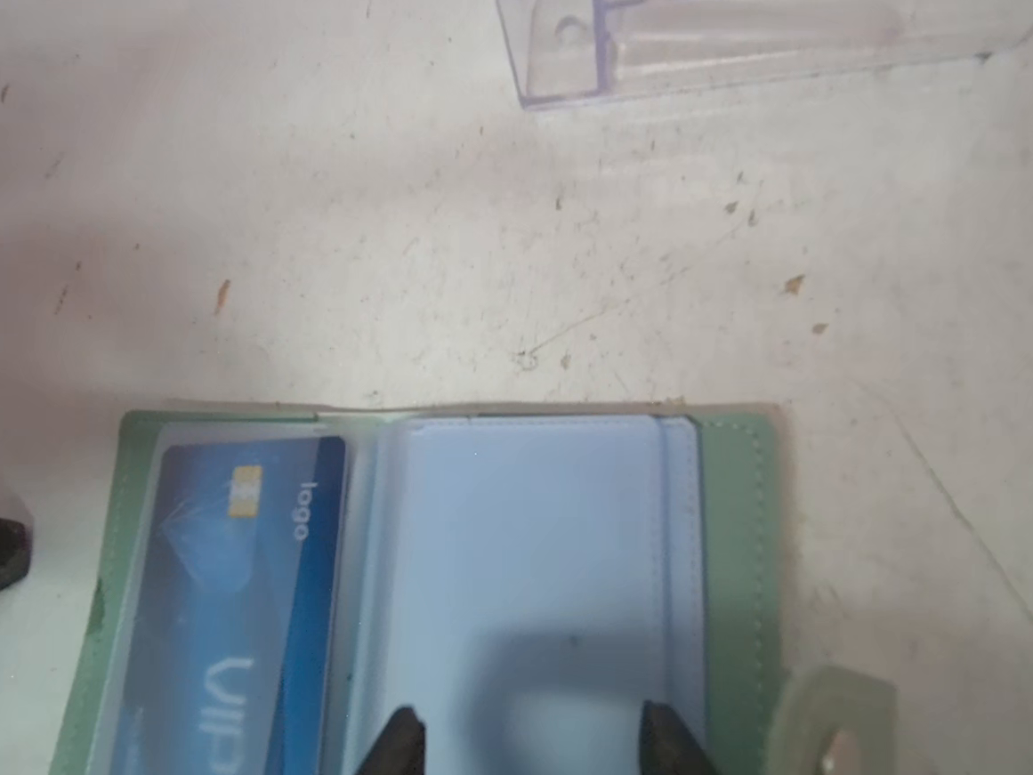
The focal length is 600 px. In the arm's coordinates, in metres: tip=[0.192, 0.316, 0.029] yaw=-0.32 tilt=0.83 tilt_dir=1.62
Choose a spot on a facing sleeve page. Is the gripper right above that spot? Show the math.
Facing sleeve page: pixel (536, 533)
Where the gripper would land: (548, 721)
Error right in the image ≈ -0.002 m
Error up in the image ≈ 0.031 m
Image right, in the arm's axes = (cos(yaw), sin(yaw)) = (cos(-0.32), sin(-0.32)) = (0.949, -0.315)
Image up, in the arm's axes = (-sin(yaw), cos(yaw)) = (0.315, 0.949)
Move = error right × image right + error up × image up = -0.002 × (0.949, -0.315) + 0.031 × (0.315, 0.949) = (0.008, 0.030) m
Target = tip + move = (0.192, 0.316) + (0.008, 0.030) = (0.200, 0.346) m
Distance to move = √(0.008² + 0.030²) = 0.031 m
Lined up (within 0.02 m)? 0.031 ≥ 0.02, so no
